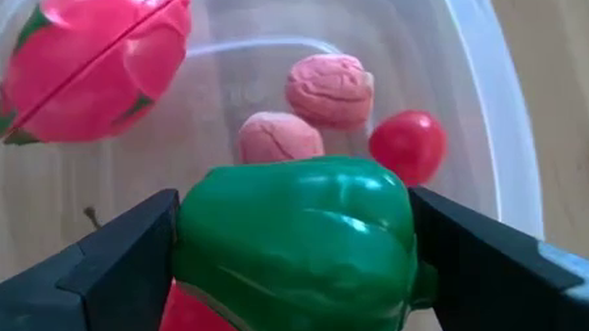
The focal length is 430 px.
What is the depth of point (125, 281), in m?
0.072
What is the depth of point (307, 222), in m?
0.085
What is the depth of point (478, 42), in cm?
16.2
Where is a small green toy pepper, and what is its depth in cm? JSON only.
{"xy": [297, 255], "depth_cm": 8.2}
